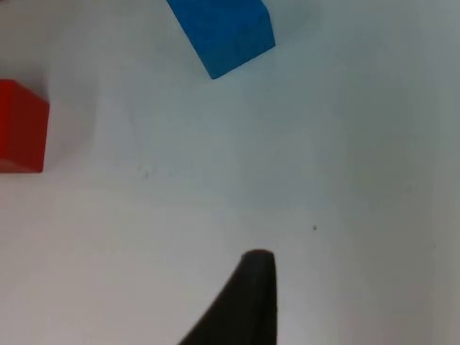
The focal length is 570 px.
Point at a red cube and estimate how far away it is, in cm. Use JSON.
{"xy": [24, 111], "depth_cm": 35.2}
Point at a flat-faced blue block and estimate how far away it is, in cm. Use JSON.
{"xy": [221, 12], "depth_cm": 34.8}
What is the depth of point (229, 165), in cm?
37.1
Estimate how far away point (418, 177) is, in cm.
36.5
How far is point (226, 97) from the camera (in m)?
0.385
